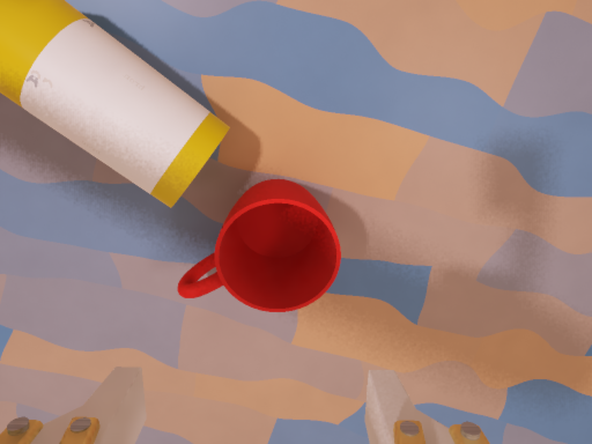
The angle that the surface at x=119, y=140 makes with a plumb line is 81 degrees.
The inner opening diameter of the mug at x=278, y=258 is 7.3 centimeters.
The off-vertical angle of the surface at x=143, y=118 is 66 degrees.
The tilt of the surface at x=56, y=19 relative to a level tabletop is 54 degrees.
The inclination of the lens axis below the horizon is 68 degrees.
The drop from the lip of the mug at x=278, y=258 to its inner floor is 6.2 centimeters.
